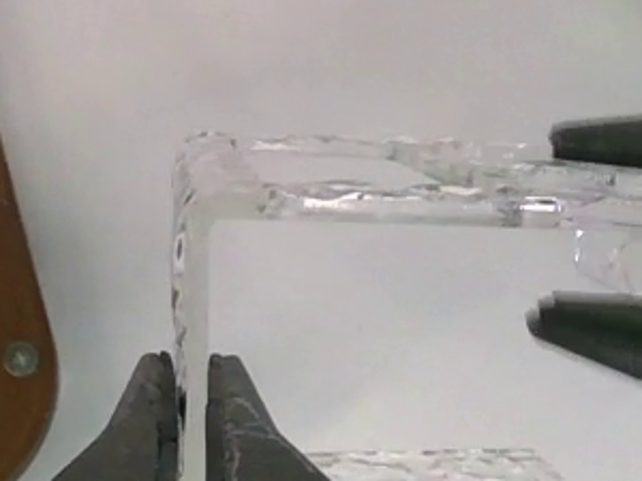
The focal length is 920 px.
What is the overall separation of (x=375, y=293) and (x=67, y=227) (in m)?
0.118

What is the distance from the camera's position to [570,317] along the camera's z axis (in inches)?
4.94

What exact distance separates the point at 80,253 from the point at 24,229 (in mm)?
31

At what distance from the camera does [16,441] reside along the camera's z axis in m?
0.278

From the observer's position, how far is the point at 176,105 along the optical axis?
0.366 m

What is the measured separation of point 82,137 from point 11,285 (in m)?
0.079

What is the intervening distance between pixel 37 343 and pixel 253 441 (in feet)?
0.678

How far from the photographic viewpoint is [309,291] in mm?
343

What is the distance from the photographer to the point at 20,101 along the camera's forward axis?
1.170 feet

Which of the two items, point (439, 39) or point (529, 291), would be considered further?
point (439, 39)

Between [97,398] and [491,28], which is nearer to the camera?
[97,398]

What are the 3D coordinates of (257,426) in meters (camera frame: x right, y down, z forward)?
(-0.008, 0.022, 0.110)

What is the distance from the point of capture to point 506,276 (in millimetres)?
358

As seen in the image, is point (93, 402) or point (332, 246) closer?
point (93, 402)

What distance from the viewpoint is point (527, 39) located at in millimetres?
405

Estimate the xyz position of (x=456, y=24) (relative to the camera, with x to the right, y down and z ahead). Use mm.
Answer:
(56, -91, 403)

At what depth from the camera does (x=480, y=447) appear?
330 mm
